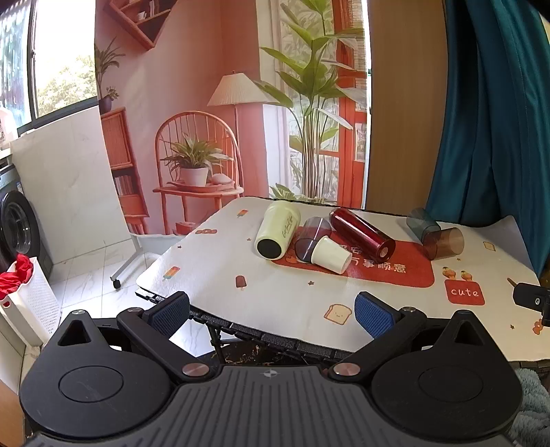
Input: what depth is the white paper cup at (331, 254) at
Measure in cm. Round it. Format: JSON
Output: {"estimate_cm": 49}
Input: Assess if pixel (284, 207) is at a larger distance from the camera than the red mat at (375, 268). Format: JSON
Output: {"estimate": true}
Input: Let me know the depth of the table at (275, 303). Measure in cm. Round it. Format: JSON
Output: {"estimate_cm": 44}
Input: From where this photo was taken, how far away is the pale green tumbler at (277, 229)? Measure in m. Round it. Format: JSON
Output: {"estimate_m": 0.53}
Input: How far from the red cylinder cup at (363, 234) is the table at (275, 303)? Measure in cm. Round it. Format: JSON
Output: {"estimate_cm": 25}
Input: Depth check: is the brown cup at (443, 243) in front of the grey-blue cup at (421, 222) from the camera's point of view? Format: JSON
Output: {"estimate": true}
